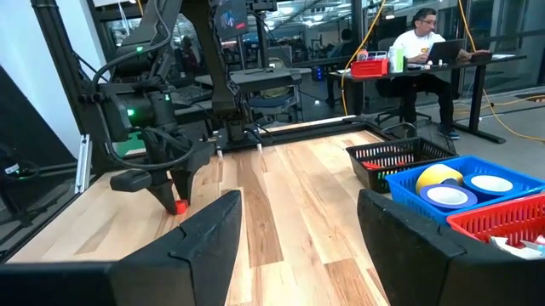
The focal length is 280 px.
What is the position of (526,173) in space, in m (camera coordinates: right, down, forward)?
(1.875, 0.145, 2.051)

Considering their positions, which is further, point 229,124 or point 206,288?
point 229,124

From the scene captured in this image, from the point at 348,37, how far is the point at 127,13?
2.532m

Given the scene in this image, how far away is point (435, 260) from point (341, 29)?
3.866 meters

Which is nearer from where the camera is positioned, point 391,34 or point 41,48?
point 41,48

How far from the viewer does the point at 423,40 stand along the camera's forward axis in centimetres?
255.2

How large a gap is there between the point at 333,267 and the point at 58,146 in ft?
11.163

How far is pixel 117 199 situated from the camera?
56.1cm

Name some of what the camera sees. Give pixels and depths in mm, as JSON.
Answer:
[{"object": "person", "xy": [422, 42], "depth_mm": 2551}]

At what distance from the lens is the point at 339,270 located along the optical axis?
31.5 cm

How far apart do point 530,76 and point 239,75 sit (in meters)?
4.366

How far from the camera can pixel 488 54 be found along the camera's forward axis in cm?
252.9

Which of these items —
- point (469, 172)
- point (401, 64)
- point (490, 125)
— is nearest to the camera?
point (469, 172)

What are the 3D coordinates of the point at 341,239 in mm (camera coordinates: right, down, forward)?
(86, 113, 367)

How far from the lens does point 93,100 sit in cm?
34.1

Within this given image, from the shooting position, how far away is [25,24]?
2.600m

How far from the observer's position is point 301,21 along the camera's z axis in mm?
3476

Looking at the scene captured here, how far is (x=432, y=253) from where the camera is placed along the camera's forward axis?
6.3 centimetres
